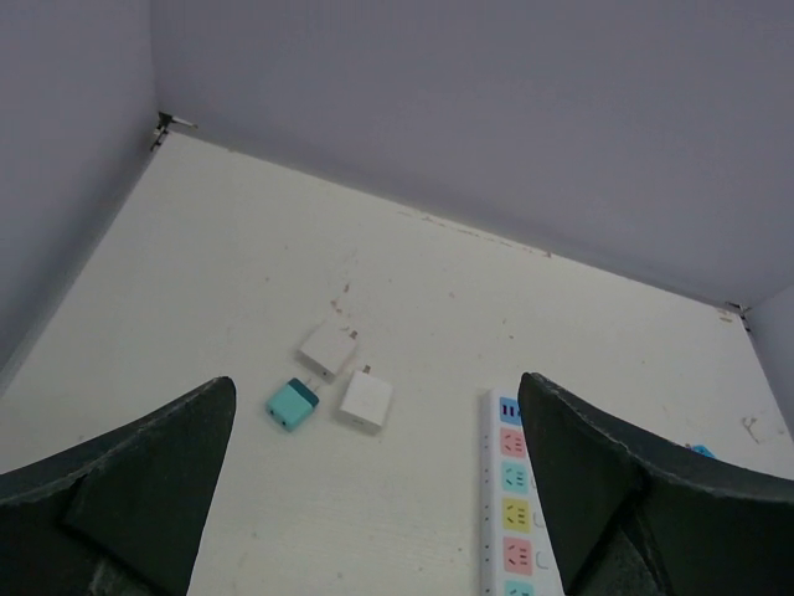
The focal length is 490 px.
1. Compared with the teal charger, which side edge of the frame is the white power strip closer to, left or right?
right
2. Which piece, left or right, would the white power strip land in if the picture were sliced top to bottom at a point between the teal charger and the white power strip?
right
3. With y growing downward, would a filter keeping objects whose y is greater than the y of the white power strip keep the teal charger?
no
